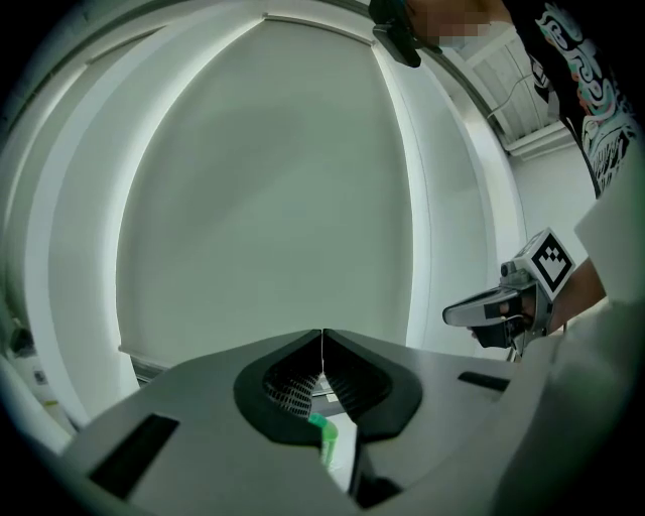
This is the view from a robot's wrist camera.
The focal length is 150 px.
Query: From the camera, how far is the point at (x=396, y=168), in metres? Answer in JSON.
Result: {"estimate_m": 0.425}
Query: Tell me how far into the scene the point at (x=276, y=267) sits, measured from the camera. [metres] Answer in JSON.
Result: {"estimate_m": 0.330}
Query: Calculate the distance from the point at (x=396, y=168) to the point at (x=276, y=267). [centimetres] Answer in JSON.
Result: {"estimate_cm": 47.2}
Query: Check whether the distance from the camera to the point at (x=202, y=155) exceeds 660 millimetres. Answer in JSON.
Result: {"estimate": false}
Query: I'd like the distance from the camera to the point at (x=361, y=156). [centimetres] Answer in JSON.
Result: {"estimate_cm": 40.1}
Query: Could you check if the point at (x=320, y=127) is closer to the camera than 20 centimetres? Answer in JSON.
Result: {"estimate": false}
